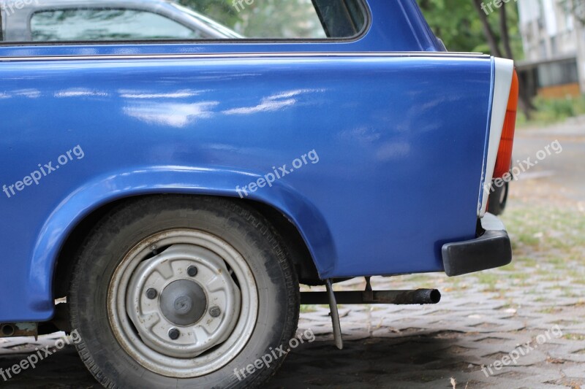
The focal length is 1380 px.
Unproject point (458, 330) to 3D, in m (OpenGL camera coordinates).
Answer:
(0.91, -0.75, -7.57)

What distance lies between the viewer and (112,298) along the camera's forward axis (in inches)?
202

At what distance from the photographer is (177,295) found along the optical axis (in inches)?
204

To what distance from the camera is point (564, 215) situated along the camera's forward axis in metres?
16.5

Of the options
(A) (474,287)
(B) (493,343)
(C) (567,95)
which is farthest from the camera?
(C) (567,95)

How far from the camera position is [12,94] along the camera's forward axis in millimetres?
4879

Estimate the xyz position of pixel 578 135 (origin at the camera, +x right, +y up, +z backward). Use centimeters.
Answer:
(872, 181, -4205)

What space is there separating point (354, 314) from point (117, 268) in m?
3.60

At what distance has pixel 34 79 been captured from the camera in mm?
4903

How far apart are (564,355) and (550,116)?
53.1 m

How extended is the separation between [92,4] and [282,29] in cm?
99

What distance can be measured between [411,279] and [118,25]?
4.84m

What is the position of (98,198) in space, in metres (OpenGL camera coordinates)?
(-0.68, -0.02, -4.85)

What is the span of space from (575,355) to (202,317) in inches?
84.1

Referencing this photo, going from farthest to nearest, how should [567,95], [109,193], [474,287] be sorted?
[567,95], [474,287], [109,193]

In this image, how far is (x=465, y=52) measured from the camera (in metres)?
5.45

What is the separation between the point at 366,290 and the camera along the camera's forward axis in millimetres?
5933

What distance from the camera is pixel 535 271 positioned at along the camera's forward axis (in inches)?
422

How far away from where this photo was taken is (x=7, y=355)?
23.4 ft

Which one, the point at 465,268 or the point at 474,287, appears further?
the point at 474,287

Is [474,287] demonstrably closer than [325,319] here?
No

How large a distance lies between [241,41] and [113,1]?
1.05 meters
